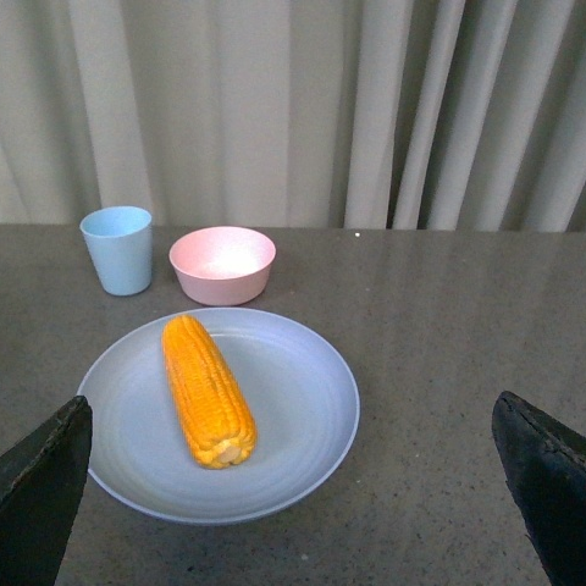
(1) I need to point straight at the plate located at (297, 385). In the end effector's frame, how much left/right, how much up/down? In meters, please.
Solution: right by 0.032 meters; down by 0.211 meters
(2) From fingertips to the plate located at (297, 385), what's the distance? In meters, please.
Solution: 0.334 meters
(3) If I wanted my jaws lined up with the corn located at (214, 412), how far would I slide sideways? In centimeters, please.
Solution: left by 3.5 centimeters
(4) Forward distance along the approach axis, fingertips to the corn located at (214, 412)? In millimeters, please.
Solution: 185 millimeters
